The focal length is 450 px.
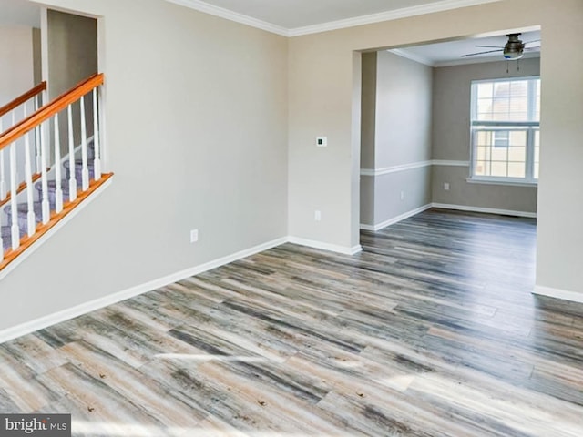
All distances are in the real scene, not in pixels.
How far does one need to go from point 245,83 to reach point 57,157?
2113mm

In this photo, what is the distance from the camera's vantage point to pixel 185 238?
4.21 metres

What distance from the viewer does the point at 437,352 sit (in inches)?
111

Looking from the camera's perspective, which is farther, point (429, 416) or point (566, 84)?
point (566, 84)

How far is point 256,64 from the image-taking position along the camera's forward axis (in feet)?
15.7

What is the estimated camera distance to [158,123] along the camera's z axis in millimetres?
3822

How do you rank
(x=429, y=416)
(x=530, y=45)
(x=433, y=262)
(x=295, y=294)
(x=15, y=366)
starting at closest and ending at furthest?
(x=429, y=416) < (x=15, y=366) < (x=295, y=294) < (x=433, y=262) < (x=530, y=45)

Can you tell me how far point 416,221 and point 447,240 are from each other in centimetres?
124

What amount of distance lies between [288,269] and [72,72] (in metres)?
2.78

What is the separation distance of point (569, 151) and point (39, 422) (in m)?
3.94

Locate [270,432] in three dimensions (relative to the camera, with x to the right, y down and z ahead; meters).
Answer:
(-0.10, 0.98, 2.05)

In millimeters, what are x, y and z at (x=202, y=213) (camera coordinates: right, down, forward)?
(-861, -49, 4363)

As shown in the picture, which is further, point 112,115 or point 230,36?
point 230,36

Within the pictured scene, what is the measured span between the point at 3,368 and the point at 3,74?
13.8 ft

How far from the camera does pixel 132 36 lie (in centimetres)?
354

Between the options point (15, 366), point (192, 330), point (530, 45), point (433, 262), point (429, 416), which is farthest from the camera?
point (530, 45)

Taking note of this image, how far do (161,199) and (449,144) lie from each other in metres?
5.72

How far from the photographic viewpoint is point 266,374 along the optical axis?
2.55m

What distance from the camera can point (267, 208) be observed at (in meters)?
5.20

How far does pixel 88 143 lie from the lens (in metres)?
4.39

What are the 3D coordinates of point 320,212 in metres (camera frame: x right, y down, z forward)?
(0.34, -0.07, 5.29)

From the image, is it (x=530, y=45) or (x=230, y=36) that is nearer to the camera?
(x=230, y=36)

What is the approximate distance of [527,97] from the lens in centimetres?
722
